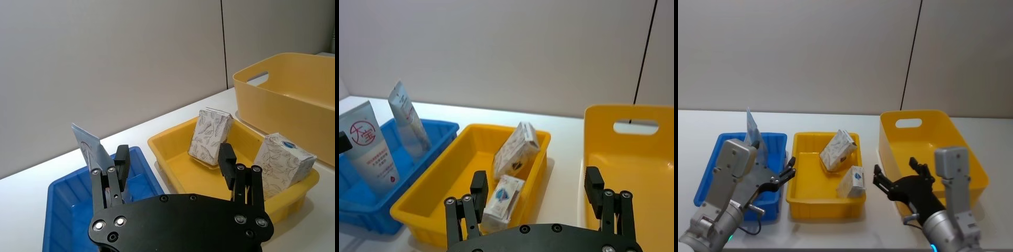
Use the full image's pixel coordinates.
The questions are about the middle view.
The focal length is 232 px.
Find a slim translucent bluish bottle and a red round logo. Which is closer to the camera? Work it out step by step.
Slim translucent bluish bottle: at (408, 119), depth ≈ 41.5 cm
Red round logo: at (363, 133), depth ≈ 33.7 cm
Depths: 33.7 < 41.5
Closer to the camera: red round logo
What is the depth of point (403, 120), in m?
0.41
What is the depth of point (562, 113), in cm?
64.1
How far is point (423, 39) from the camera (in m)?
0.62
